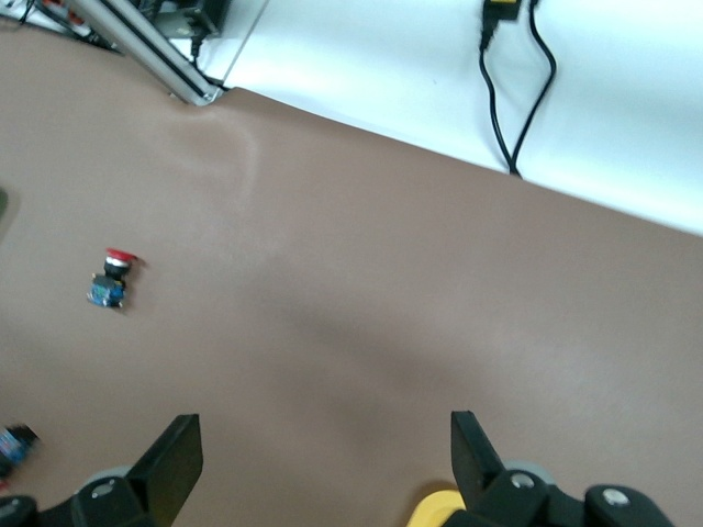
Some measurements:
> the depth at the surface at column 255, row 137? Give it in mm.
590
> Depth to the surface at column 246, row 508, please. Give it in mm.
482
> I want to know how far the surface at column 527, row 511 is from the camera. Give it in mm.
93
